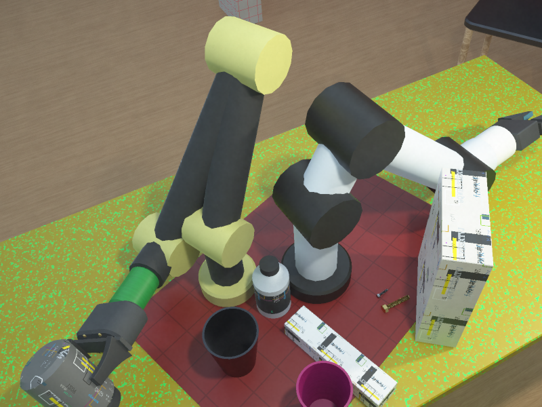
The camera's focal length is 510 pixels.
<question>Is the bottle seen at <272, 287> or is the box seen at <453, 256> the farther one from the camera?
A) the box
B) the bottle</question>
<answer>B) the bottle</answer>
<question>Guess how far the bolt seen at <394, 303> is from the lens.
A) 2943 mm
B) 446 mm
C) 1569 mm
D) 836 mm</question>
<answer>D) 836 mm</answer>
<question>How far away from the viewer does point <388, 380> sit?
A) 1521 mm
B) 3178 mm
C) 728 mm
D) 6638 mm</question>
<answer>C) 728 mm</answer>
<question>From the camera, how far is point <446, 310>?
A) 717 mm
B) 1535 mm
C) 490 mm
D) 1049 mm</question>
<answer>A) 717 mm</answer>
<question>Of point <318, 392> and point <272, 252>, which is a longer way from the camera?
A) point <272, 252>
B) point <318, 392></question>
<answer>A) point <272, 252></answer>
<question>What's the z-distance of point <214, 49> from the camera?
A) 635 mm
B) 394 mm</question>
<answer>A) 635 mm</answer>
